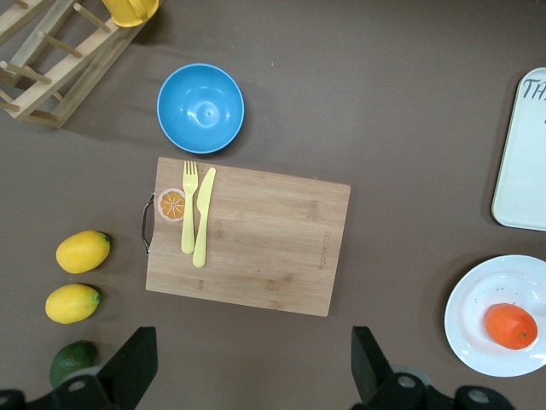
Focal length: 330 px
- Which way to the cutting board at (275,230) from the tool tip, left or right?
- right
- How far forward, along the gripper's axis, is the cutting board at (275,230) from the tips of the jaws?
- 410 millimeters
